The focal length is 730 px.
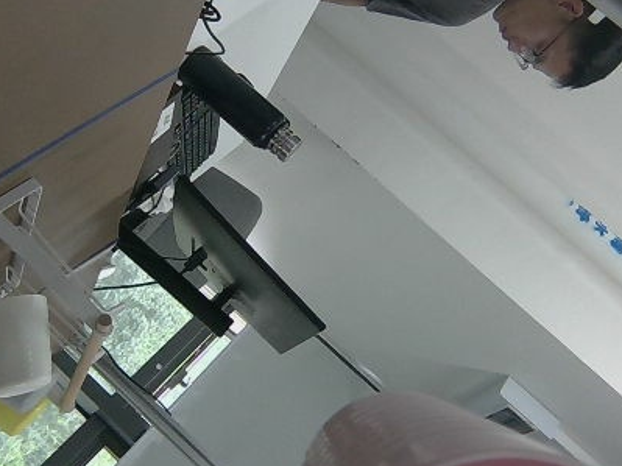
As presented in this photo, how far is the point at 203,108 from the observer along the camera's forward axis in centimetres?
133.6

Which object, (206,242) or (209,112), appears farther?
(209,112)

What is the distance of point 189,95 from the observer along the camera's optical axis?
1224 mm

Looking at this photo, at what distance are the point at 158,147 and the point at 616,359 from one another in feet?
6.289

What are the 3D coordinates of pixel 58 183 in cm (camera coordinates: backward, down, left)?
(-79.9, -5.6, 28.5)

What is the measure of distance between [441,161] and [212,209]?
5.518 ft

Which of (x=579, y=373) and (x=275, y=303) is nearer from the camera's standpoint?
(x=275, y=303)

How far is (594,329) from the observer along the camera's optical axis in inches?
98.76

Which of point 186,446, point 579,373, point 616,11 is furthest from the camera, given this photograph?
point 579,373

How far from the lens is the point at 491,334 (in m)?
2.587

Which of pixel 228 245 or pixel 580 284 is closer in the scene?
pixel 228 245

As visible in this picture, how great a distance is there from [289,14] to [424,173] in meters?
1.255

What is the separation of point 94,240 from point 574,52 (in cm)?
106.2

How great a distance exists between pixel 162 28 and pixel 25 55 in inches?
7.88

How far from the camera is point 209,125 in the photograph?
1.445 metres

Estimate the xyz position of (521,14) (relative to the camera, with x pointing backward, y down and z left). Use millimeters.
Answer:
(-1566, -465, -446)

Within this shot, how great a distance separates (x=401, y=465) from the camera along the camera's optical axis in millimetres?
178

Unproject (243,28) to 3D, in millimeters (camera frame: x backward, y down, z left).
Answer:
(-1263, -360, 118)

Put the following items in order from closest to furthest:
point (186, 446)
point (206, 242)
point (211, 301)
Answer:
1. point (206, 242)
2. point (211, 301)
3. point (186, 446)

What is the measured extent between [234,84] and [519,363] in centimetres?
181.5

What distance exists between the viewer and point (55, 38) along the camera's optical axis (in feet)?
1.880

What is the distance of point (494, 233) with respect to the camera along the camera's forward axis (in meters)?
2.555

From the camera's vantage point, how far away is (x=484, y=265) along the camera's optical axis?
246.6 centimetres
